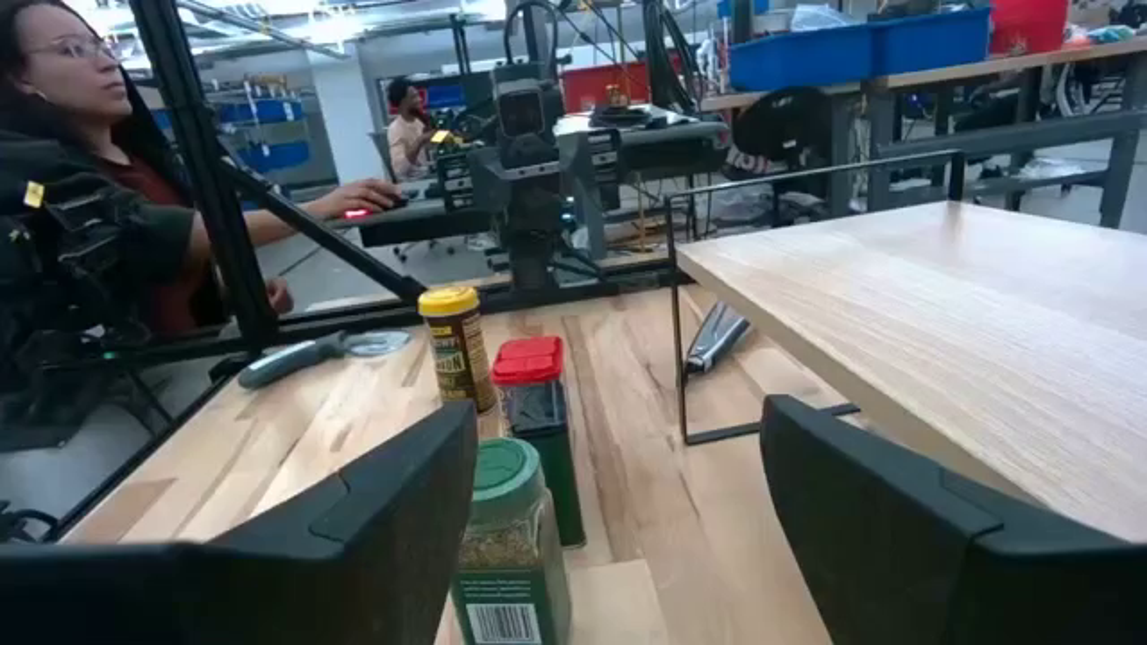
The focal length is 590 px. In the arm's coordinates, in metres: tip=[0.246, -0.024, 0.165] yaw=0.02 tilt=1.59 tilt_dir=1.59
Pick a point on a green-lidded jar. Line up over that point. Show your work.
Green-lidded jar: pixel (511, 588)
Spot straight below the gripper: (641, 598)
Offset right in the picture: about -0.047 m
Offset up in the picture: about 0.090 m
Picture right, in the arm's axes = (cos(yaw), sin(yaw)) = (cos(0.02), sin(0.02)) = (1.000, 0.020)
Picture up, in the arm's axes = (-sin(yaw), cos(yaw)) = (-0.020, 1.000)
Move = offset right * picture right + offset up * picture up = -0.047 * (1.000, 0.020) + 0.090 * (-0.020, 1.000) = (-0.049, 0.089) m
New position = tip + move = (0.246, -0.024) + (-0.049, 0.089) = (0.197, 0.065) m
Distance to move = sqrt((-0.049)^2 + 0.089^2) = 0.102 m
Lined up already (within 0.02 m)? 0.102 >= 0.02, so no
